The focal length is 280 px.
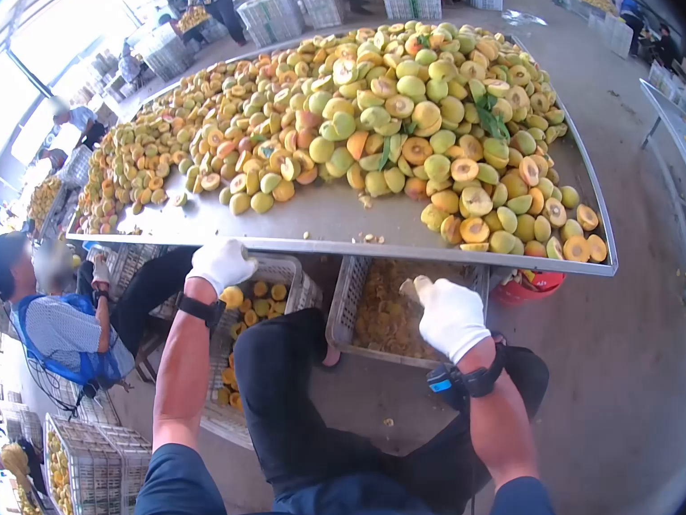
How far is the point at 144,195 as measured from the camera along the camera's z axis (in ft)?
2.527

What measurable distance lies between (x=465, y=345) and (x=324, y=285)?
72.1 centimetres

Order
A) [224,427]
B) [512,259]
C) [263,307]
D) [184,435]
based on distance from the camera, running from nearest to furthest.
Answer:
[184,435] < [512,259] < [224,427] < [263,307]

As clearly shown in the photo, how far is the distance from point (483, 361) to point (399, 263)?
0.606 m

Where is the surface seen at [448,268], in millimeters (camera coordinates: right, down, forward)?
(343, 33, 847)

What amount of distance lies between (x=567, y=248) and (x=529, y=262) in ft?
0.372

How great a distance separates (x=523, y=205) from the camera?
44.8cm

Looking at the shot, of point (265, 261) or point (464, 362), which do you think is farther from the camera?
point (265, 261)

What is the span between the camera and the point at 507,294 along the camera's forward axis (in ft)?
2.134

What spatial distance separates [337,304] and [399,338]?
0.222 m

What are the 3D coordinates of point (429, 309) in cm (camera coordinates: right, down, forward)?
(11.5, 6.7, 34.5)

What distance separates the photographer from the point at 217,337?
85.0 centimetres

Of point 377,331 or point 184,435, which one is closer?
point 184,435

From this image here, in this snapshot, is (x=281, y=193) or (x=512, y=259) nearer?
(x=512, y=259)

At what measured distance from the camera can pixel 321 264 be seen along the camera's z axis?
38.41 inches

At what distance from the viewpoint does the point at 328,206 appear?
61.2cm

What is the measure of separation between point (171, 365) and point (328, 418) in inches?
23.32

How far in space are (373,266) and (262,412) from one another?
0.585m

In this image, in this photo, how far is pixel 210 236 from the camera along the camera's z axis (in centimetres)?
66.9

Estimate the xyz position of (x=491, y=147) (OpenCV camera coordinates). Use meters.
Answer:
(0.308, -0.229, 0.476)

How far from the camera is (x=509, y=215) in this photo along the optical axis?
1.451 feet

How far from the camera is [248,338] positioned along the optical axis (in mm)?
434

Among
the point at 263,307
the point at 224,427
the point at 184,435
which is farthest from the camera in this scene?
the point at 263,307
